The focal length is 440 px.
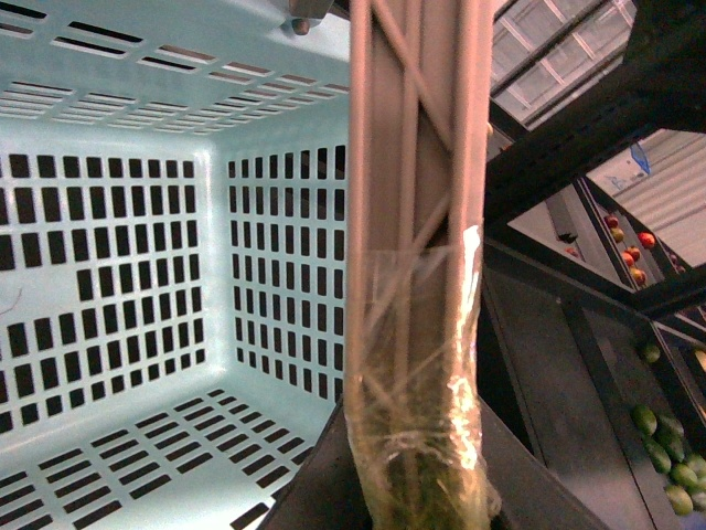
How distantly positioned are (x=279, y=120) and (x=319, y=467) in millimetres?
263

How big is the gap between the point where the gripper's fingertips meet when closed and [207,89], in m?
0.185

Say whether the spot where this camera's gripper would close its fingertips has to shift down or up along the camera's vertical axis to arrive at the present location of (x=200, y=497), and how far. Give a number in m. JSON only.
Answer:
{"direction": "down", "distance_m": 0.113}

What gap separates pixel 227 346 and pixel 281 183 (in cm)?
14.9

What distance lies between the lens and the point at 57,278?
28.8 centimetres

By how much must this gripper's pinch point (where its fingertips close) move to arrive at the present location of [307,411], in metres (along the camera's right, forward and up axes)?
(-0.043, 0.225, -0.083)

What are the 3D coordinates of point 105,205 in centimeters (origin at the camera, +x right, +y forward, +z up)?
(-17.2, 30.3, 4.5)

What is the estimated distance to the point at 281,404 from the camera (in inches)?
13.15

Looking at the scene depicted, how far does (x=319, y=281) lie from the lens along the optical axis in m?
0.317

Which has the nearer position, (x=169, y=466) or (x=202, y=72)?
(x=202, y=72)

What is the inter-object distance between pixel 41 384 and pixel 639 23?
966 mm

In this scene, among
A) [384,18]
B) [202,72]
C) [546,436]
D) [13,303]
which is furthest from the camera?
[546,436]

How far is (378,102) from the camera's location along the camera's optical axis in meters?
0.070

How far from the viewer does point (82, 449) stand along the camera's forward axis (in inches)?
11.30

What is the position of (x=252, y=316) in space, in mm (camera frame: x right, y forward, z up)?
(-83, 363, -38)

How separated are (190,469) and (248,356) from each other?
0.103m

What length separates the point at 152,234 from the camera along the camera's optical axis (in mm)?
333

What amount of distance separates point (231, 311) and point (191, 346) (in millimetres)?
42

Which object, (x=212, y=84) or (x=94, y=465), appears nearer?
(x=212, y=84)

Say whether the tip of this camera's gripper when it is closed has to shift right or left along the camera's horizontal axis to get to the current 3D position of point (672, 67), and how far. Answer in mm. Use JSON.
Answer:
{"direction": "right", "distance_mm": 484}

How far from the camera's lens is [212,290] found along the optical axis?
375 mm

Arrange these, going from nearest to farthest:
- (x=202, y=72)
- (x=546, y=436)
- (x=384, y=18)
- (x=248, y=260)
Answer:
(x=384, y=18) → (x=202, y=72) → (x=248, y=260) → (x=546, y=436)

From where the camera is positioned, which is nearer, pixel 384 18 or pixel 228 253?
pixel 384 18

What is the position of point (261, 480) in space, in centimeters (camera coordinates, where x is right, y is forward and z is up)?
(-5.8, 27.7, -13.3)

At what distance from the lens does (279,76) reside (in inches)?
8.31

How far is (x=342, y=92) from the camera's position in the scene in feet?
0.779

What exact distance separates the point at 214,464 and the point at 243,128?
0.744 ft
